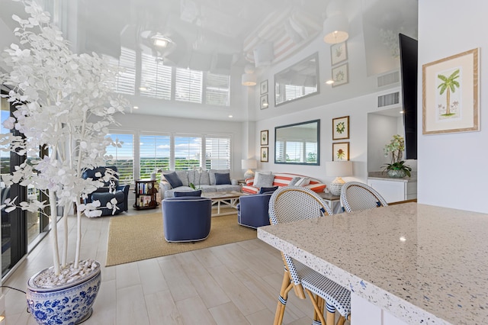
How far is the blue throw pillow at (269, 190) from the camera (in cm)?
421.9
